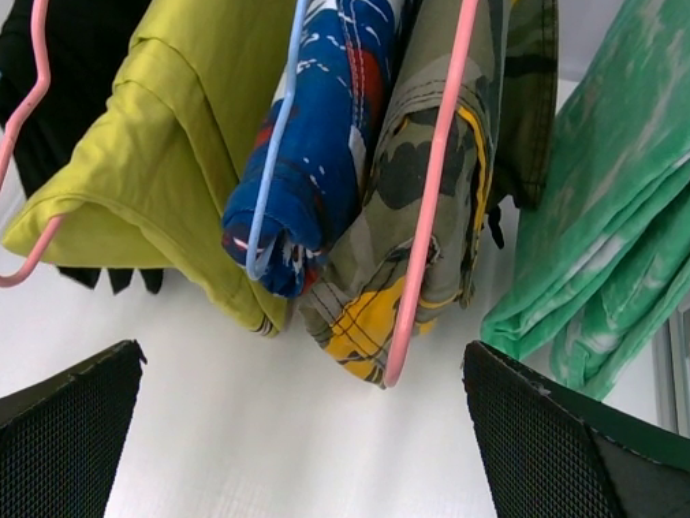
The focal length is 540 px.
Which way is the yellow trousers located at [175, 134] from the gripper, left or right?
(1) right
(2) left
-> (2) left
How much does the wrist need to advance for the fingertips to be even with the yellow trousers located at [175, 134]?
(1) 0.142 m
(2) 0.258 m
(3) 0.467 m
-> (1) 0.142 m
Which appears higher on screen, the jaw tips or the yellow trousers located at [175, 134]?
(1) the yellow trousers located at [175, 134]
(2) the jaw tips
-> (1) the yellow trousers located at [175, 134]
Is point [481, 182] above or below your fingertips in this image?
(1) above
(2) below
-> (1) above
